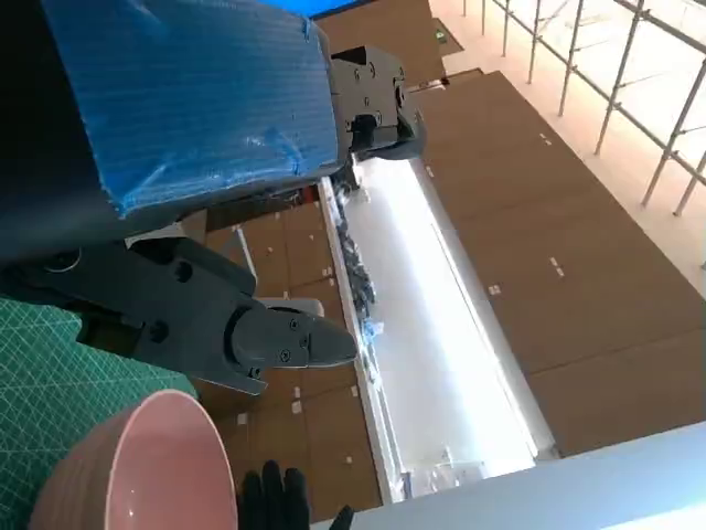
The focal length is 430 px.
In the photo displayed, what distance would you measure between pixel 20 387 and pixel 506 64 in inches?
178.44

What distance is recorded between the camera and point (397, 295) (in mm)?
2653

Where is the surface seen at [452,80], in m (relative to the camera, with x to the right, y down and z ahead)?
(0.949, -1.758, 4.038)

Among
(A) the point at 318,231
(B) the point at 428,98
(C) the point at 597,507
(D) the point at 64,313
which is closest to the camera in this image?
(D) the point at 64,313

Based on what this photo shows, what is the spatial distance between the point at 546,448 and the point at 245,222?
2.123 meters

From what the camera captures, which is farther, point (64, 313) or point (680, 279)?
point (680, 279)

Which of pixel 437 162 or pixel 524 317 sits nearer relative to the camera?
pixel 524 317

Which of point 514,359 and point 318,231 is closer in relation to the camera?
point 514,359

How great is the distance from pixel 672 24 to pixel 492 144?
1238 millimetres

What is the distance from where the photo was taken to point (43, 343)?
1.191 ft

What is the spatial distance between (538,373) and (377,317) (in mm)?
964

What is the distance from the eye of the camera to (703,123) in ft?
8.450

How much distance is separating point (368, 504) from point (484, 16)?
466.9 centimetres

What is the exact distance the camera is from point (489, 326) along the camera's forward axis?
2.210 meters

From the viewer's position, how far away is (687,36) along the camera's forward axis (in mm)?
2567

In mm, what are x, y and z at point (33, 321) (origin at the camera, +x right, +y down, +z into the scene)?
(-267, 46, 360)

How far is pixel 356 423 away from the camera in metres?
1.873

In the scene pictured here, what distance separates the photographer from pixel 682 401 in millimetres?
1713

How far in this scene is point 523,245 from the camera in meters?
2.394

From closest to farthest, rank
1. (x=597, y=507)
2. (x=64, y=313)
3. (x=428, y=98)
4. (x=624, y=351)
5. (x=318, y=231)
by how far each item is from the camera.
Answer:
1. (x=64, y=313)
2. (x=597, y=507)
3. (x=624, y=351)
4. (x=318, y=231)
5. (x=428, y=98)

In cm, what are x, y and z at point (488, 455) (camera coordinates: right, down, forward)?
(62.5, 86.0, 197.0)

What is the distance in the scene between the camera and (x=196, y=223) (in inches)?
109.02

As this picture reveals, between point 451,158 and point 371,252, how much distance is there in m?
0.870
